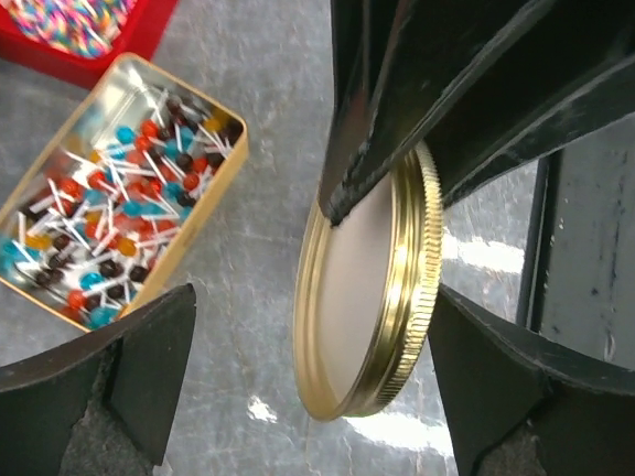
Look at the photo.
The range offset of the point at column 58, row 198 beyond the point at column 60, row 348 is 24.6 centimetres.
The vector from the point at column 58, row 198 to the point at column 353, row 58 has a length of 31.4 centimetres.
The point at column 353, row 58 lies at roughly 10.7 centimetres from the camera.
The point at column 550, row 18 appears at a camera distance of 7.4 centimetres.
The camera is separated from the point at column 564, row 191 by 40.1 centimetres.
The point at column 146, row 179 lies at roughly 35.3 centimetres from the camera.
